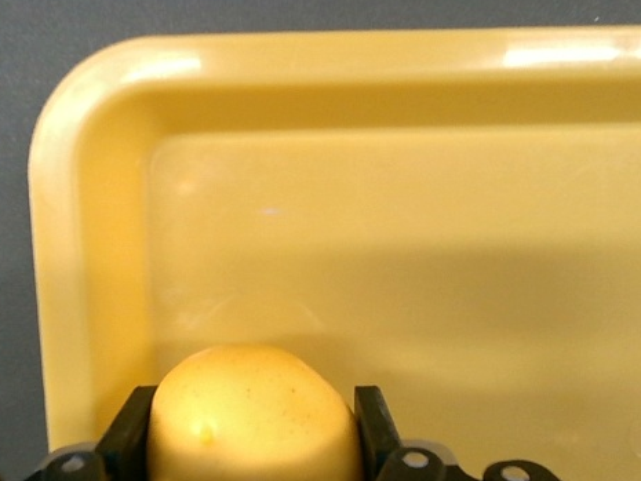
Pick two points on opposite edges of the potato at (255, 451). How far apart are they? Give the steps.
Physical size ≈ 5.4 cm
Endpoints: (148, 451), (360, 451)
Apparent size = 360 − 148 = 212 px
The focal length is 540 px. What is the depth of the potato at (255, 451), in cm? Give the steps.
Distance = focal length × physical size / apparent size = 540 × 5.4 / 212 = 13.8 cm
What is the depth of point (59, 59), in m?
0.176
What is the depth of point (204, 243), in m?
0.177
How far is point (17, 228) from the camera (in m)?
0.181
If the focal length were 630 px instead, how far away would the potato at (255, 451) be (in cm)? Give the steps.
Distance = focal length × physical size / apparent size = 630 × 5.4 / 212 = 16.0 cm
